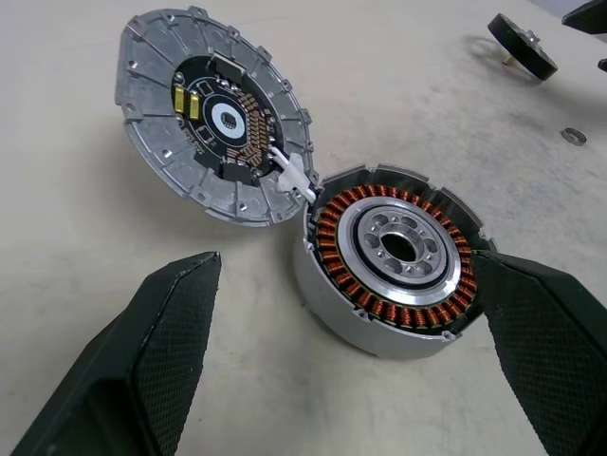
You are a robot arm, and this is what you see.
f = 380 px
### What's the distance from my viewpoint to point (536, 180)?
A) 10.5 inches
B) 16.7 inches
A)

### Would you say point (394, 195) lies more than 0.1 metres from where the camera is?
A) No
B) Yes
B)

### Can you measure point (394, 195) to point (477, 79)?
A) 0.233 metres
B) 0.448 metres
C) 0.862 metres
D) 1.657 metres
A)

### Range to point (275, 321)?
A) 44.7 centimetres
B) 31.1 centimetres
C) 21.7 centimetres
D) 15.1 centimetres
D)

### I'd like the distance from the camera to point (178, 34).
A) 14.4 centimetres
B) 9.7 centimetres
A)

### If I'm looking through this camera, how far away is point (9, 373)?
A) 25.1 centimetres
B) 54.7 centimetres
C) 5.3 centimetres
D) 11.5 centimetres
D)

